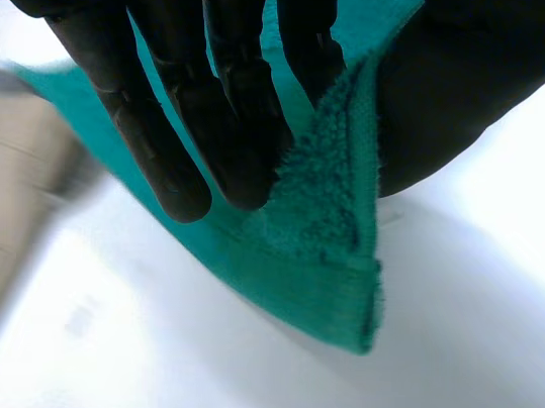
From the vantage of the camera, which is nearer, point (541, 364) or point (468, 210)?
point (541, 364)

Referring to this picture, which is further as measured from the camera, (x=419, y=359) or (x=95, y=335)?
(x=95, y=335)

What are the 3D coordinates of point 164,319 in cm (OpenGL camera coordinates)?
(-6.0, -6.4, -22.1)

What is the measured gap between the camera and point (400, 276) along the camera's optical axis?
200mm

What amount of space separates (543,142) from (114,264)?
25.3 cm

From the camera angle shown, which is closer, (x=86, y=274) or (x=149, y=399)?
(x=149, y=399)

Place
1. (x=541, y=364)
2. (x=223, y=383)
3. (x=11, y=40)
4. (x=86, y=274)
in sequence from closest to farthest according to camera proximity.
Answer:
(x=541, y=364)
(x=223, y=383)
(x=86, y=274)
(x=11, y=40)

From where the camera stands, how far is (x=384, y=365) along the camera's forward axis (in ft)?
0.611

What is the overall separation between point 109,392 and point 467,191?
0.220m

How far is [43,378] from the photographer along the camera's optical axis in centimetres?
22.5

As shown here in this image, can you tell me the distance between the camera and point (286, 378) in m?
0.195

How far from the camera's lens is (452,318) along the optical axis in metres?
0.187

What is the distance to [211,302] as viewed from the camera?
0.219 metres

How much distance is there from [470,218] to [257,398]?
14.3 centimetres

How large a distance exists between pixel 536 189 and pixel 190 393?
208 millimetres

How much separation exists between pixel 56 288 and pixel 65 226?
0.040 metres

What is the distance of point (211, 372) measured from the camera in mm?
205

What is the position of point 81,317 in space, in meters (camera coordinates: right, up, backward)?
(-0.111, -0.066, -0.233)

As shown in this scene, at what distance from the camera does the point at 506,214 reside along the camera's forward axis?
198 millimetres

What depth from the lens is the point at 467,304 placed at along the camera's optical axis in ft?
0.615

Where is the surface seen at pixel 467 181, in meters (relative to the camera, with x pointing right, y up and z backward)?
(0.106, 0.012, -0.210)

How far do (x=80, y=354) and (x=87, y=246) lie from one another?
0.064 metres

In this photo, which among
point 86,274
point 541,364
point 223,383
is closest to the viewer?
point 541,364
